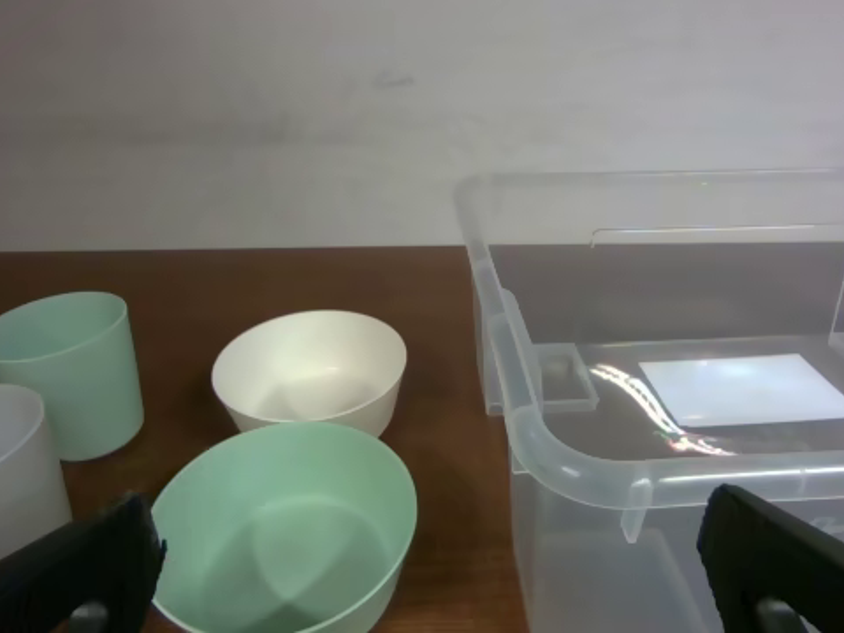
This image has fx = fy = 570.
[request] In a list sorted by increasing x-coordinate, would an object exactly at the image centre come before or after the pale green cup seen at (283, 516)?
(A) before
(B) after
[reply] B
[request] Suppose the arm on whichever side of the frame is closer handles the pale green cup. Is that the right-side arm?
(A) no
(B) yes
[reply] A
